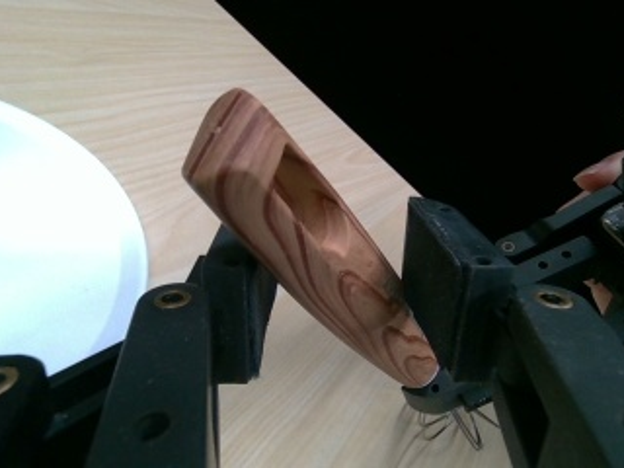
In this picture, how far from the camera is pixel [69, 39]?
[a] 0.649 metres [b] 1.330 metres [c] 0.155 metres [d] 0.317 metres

[d]

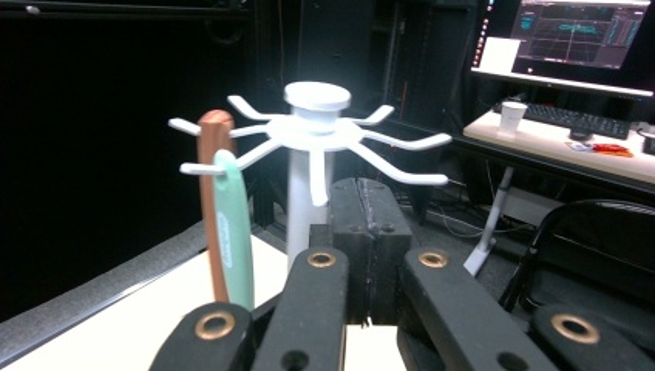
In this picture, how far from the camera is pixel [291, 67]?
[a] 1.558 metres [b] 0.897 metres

[a]

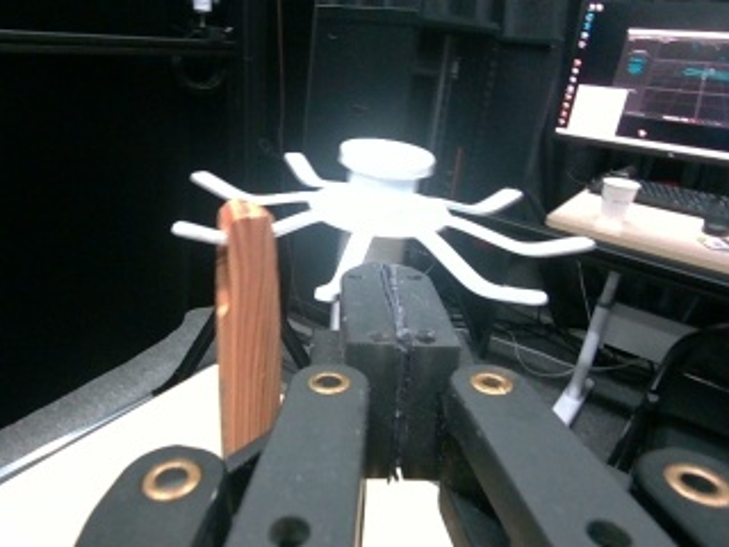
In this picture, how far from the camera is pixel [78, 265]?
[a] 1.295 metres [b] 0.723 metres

[a]

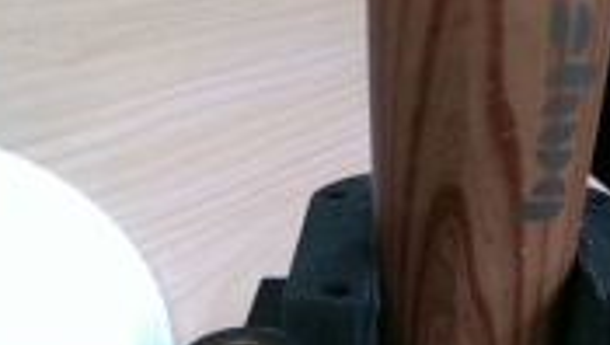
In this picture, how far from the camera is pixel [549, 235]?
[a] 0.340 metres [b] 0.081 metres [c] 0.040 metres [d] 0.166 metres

[b]

